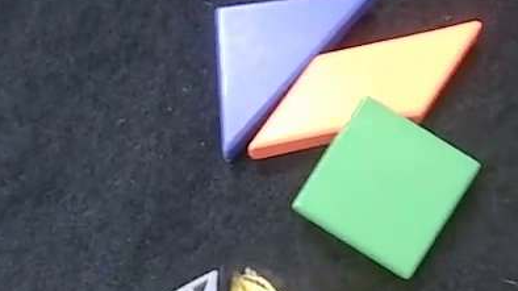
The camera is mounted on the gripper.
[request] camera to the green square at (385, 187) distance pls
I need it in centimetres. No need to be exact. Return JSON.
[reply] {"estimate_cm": 15}
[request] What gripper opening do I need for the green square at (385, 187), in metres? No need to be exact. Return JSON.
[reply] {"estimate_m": 0.03}
